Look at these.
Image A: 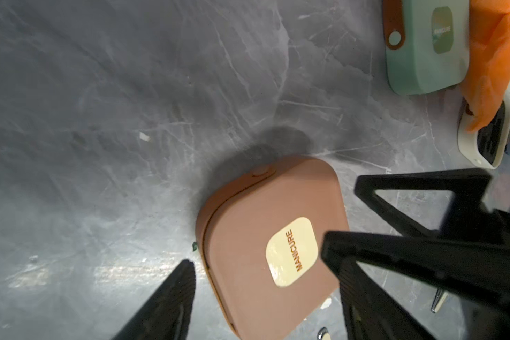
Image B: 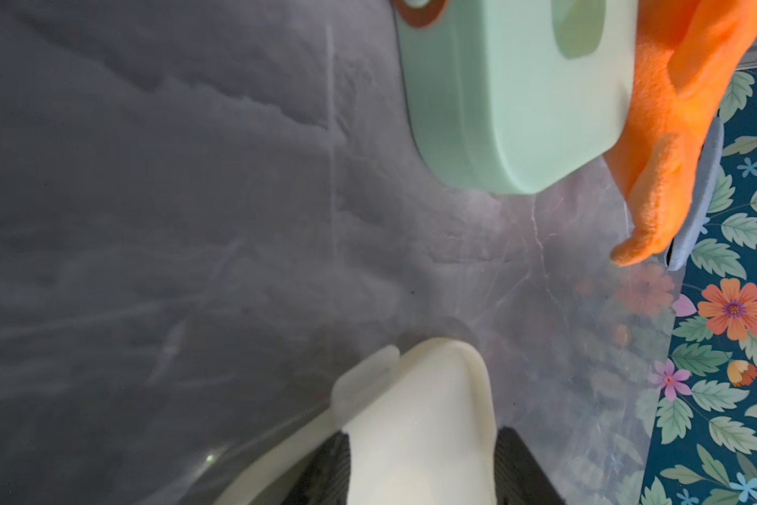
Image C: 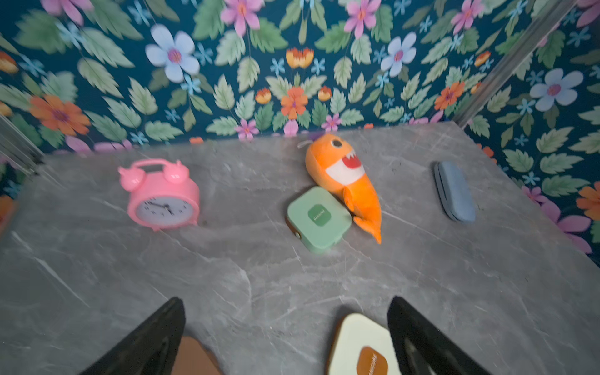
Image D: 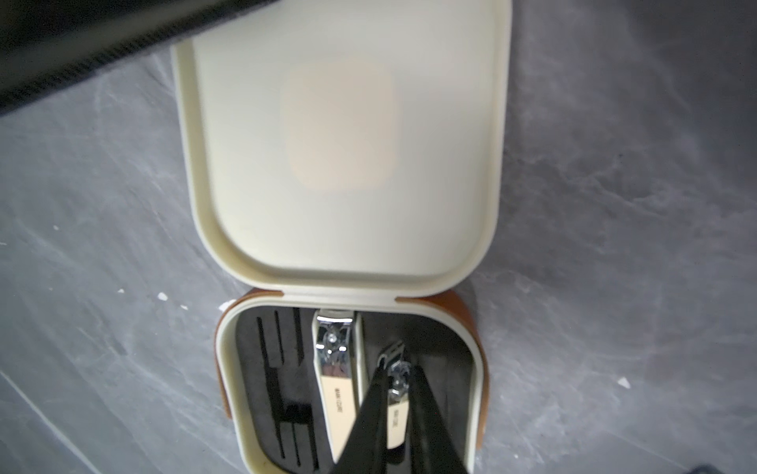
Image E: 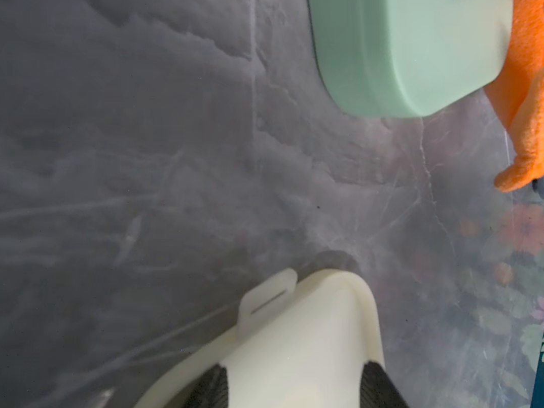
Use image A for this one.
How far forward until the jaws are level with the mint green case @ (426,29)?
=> about 6.9 inches
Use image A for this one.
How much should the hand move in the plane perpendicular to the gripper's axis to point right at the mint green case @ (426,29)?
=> 5.6 inches to the right / 2.9 inches up
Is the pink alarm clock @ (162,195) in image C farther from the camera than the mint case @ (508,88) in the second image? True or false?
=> true
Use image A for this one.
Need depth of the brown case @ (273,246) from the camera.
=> about 5.9 inches
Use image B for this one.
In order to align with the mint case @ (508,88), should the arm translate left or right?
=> right
